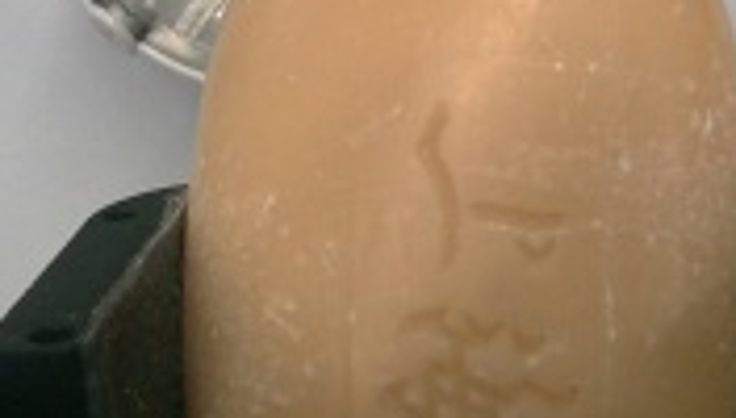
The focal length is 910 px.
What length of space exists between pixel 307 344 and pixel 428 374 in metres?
0.01

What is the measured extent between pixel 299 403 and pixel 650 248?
0.106 feet

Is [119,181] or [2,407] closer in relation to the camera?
[2,407]

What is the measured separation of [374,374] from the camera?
0.07m

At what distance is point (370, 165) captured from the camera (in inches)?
2.97

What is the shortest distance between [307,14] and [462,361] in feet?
0.11

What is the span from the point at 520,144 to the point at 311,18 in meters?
0.02

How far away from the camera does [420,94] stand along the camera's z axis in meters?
0.07

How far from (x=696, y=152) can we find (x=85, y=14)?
0.518 feet

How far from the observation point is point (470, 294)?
0.07 metres

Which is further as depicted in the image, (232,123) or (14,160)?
(14,160)

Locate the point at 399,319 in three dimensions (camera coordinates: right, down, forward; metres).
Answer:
(0.003, 0.009, 0.073)

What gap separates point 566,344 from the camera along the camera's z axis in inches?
2.88

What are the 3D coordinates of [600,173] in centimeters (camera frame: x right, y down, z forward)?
(1.9, -0.3, 7.4)

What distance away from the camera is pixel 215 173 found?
84 millimetres

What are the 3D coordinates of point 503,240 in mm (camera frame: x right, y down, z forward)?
(11, 3, 73)

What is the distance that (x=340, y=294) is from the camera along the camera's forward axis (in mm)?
75

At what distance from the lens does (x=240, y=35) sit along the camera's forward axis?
0.09 metres

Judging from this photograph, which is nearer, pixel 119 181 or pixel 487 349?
pixel 487 349

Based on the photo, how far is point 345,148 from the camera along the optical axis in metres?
0.08
